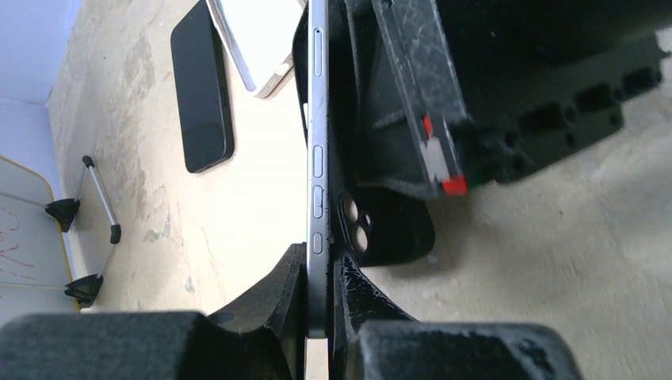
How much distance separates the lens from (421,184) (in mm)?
94

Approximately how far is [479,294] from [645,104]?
0.101 m

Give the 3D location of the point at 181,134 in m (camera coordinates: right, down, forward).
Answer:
(-0.153, -0.056, 0.323)

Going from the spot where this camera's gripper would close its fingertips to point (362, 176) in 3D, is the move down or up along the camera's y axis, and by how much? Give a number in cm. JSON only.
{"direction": "up", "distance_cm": 3.2}

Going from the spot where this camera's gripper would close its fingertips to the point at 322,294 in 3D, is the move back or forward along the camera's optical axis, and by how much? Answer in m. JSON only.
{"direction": "back", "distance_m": 0.060}

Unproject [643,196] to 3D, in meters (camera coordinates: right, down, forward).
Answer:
(0.113, 0.001, 0.126)

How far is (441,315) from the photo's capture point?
17.4cm

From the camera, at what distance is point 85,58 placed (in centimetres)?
52.6

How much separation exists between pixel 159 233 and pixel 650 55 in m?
0.401

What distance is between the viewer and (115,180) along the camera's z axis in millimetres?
446

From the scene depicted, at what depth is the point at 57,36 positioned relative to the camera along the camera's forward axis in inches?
23.52

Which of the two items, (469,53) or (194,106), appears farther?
(194,106)

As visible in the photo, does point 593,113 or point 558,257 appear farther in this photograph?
point 558,257

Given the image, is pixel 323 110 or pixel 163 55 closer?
pixel 323 110

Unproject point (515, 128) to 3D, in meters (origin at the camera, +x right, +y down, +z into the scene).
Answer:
(0.034, -0.013, 0.067)

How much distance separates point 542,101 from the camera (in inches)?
2.76

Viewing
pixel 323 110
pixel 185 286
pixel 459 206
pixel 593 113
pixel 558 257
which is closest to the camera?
pixel 593 113

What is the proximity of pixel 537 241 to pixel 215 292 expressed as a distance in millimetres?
258

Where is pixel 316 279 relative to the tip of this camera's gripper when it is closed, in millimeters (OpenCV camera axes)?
(0, 1, -44)

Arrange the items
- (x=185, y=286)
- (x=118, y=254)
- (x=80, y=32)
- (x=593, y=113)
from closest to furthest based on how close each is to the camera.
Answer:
1. (x=593, y=113)
2. (x=185, y=286)
3. (x=118, y=254)
4. (x=80, y=32)

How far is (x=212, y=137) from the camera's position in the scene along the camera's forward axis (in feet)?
0.953

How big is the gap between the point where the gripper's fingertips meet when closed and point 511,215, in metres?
0.087

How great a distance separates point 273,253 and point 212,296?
0.309 feet

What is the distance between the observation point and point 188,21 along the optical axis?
31.3 cm

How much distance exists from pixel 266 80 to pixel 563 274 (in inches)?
8.40

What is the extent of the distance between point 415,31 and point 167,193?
1.151ft

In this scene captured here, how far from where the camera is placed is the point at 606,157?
13.2 centimetres
